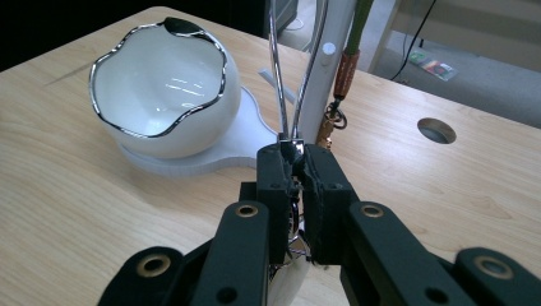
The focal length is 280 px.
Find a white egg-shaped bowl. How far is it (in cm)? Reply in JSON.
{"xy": [163, 84], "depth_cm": 30.0}
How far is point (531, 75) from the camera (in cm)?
185.5
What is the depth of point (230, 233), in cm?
6.4
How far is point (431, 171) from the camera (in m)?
0.32
